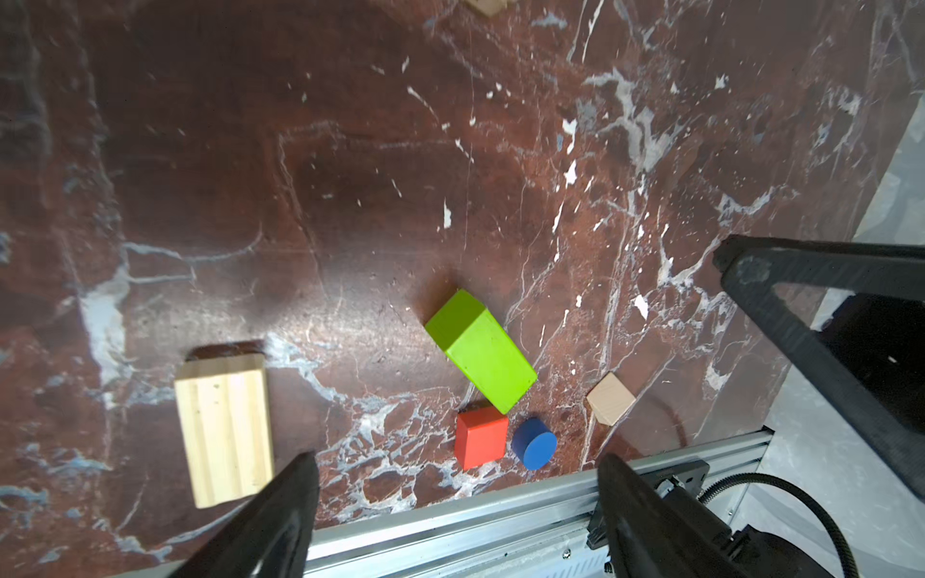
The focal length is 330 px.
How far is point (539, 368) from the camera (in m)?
0.23
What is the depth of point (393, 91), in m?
0.14
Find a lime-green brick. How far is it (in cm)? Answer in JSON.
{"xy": [464, 328], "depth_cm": 16.1}
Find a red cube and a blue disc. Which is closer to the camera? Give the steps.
Red cube: pixel (480, 426), depth ≈ 20.3 cm
Blue disc: pixel (535, 442), depth ≈ 23.1 cm
Depths: 20.3 < 23.1
Closer: red cube
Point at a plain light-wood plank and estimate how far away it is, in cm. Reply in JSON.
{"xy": [219, 386], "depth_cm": 13.2}
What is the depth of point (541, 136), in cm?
17.9
